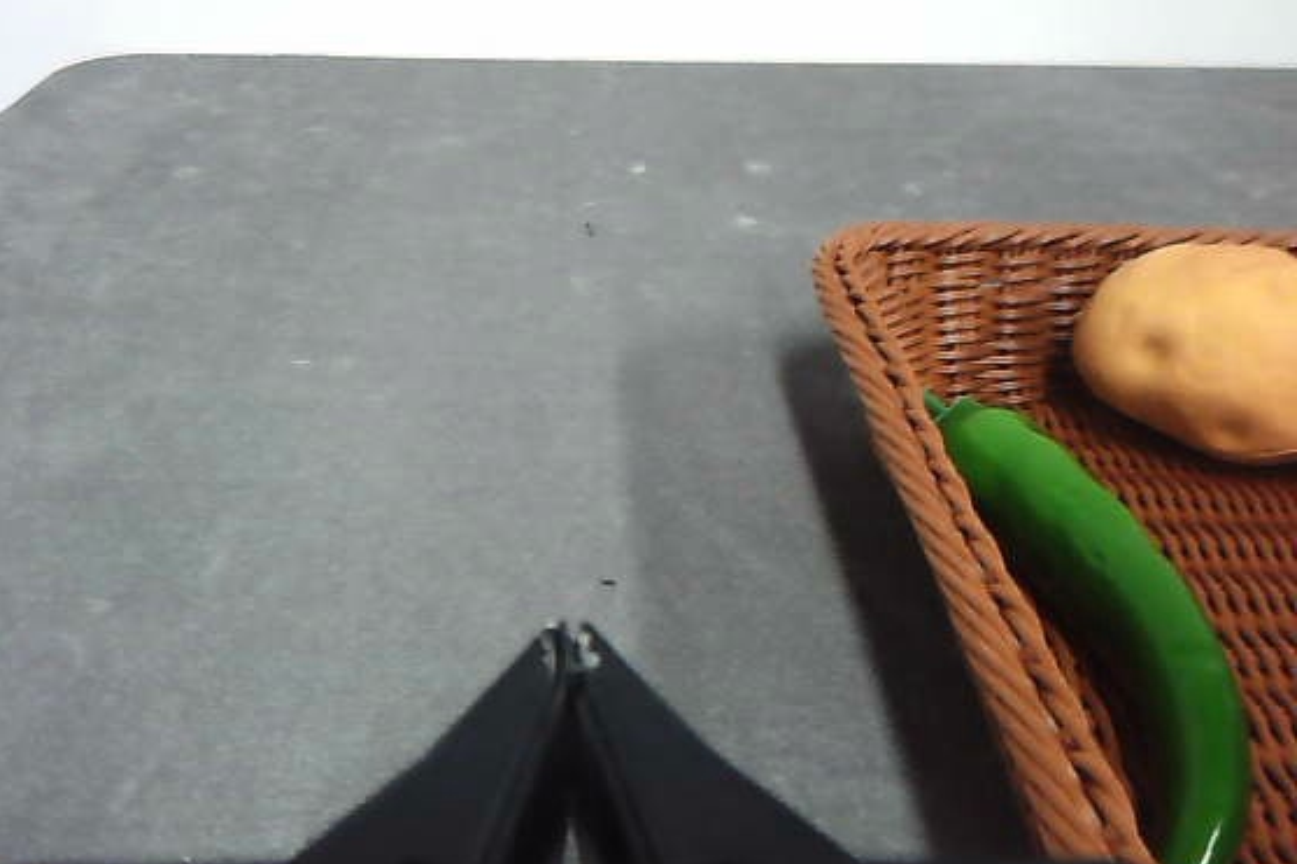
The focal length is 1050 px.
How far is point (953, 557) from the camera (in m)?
0.230
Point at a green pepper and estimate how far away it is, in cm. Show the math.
Location: (1100, 597)
Endpoints: (1017, 413), (1238, 847)
Apparent size = sqrt((1238 - 1017)**2 + (847 - 413)**2) = 487 px
Real size ~ 12.6 cm
Distance from the camera = focal length * real size / apparent size = 1050 * 12.6 / 487 = 27.2 cm
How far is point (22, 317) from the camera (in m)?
0.423
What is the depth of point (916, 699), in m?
0.274
